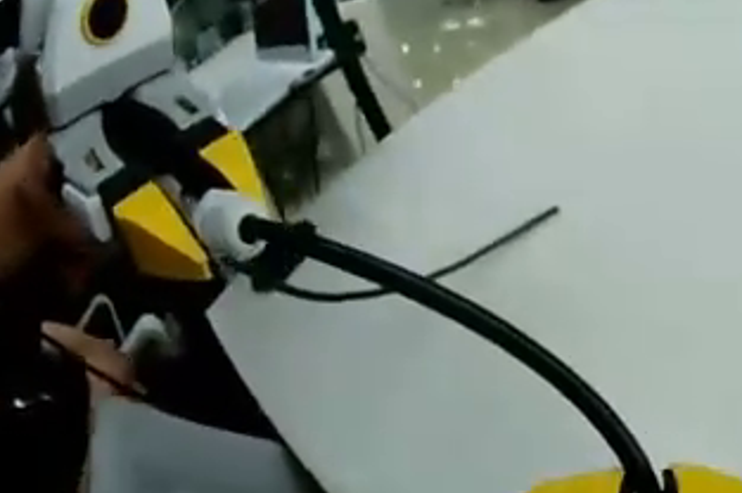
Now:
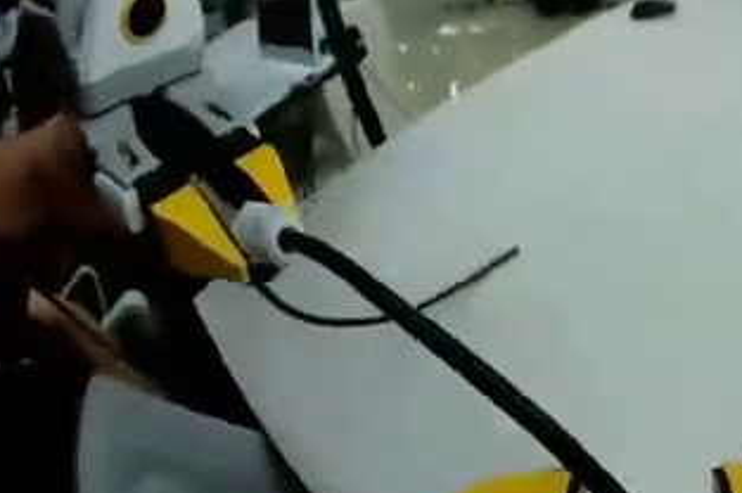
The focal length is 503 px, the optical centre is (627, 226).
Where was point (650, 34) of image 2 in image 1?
[655, 4]
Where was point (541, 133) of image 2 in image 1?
[549, 109]
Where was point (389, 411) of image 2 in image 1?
[407, 399]
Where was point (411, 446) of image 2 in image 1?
[431, 435]
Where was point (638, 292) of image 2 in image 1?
[659, 258]
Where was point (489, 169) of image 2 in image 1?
[498, 148]
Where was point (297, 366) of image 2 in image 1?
[312, 362]
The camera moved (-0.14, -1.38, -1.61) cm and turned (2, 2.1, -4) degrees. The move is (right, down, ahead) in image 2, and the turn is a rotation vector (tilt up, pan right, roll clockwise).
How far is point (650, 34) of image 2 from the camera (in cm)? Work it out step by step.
In image 1: (655, 4)
Lens distortion: too large to triangulate
Depth by eye ≈ 88.0 cm
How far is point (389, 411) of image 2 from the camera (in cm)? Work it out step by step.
In image 1: (407, 399)
Lens distortion: too large to triangulate
Depth by eye ≈ 33.0 cm
